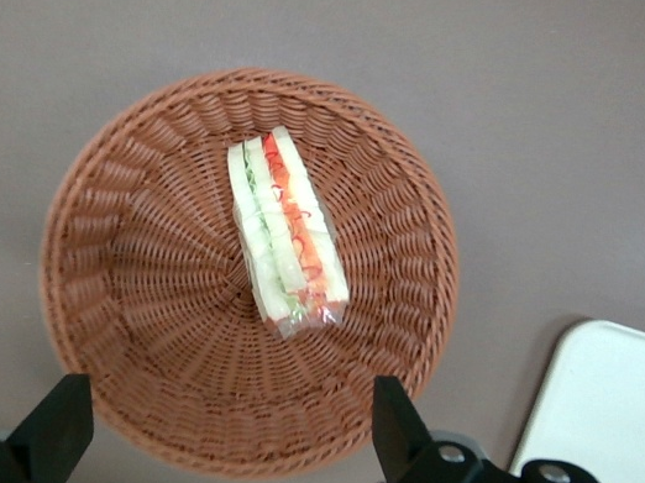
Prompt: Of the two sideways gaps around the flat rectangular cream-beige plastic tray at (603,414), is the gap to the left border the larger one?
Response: yes

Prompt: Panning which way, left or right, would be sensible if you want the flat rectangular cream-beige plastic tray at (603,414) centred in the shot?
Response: right

